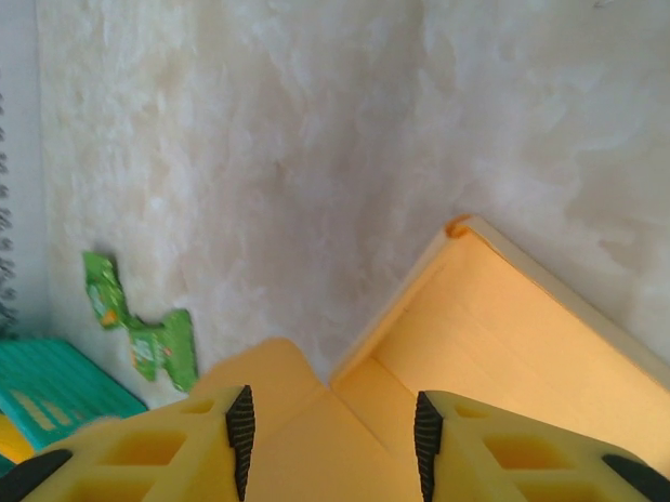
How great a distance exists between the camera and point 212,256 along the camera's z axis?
1.052ft

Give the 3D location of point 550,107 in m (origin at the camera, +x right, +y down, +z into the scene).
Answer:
(0.091, -0.060, 0.179)

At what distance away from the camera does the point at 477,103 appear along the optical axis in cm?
19.5

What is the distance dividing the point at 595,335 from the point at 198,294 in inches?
10.65

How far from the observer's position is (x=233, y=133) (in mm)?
287

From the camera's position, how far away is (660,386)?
0.17 meters

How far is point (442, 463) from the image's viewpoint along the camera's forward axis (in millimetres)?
74

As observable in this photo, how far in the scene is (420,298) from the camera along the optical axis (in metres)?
0.23

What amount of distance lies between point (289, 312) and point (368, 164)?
11.3 centimetres

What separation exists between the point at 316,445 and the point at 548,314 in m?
0.12

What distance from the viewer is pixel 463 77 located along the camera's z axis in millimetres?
197

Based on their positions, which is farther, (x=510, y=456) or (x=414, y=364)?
(x=414, y=364)

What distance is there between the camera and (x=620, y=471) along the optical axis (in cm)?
6.0

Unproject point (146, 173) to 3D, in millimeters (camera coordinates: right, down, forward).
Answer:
(-157, -64, 352)

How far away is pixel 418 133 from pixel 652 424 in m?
0.16

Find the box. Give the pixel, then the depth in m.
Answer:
(510,338), 0.204 m

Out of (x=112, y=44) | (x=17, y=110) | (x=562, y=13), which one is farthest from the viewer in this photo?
(x=17, y=110)

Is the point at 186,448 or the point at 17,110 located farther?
the point at 17,110
